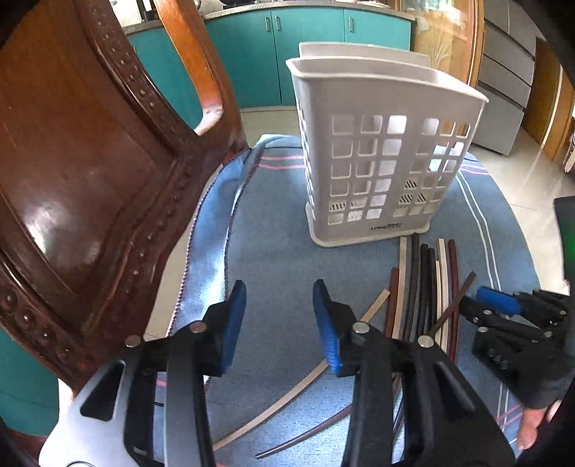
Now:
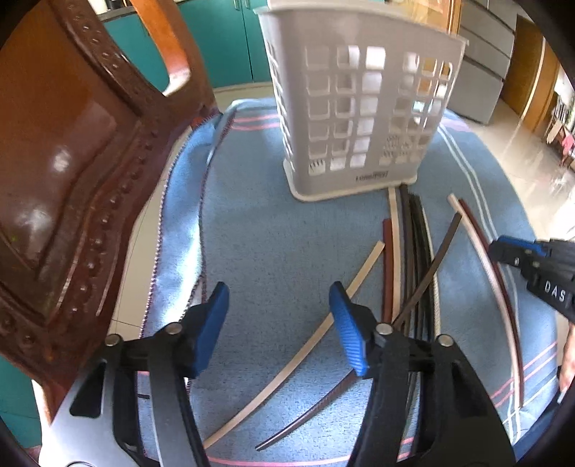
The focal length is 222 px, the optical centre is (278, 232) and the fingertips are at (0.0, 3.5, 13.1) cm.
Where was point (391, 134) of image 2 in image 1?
[407, 191]
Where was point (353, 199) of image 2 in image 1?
[367, 246]
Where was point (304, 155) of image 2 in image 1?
[325, 209]
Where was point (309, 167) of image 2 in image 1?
[329, 218]
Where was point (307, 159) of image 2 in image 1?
[327, 212]
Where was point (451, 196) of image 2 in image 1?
[461, 245]
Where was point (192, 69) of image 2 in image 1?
[225, 105]
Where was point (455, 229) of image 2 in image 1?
[460, 279]
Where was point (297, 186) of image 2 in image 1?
[316, 232]
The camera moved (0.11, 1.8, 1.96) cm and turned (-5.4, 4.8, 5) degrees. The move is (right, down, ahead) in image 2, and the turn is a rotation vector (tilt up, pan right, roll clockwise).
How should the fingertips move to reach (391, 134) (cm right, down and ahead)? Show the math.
Same point in image 1: (407, 191)
Lens distortion: too large to triangulate
Depth by eye ≈ 14.2 cm
Right of the camera ≈ 8.7 cm
Down from the camera ≈ -7.5 cm
From the fingertips = (right, down, depth) - fingertips = (8.7, -7.5, 14.2) - (0.0, 3.5, 13.1) = (8.7, -11.0, 1.1) cm
Between the fingers? no
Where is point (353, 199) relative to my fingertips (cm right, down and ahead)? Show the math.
Same point in image 1: (367, 246)
Lens distortion: too large to triangulate
Depth by eye ≈ 19.0 cm
Right of the camera ≈ 6.8 cm
Down from the camera ≈ -3.0 cm
From the fingertips = (right, down, depth) - fingertips = (6.8, -3.0, 19.0) - (0.0, 3.5, 13.1) = (6.8, -6.5, 5.9) cm
Between the fingers? no
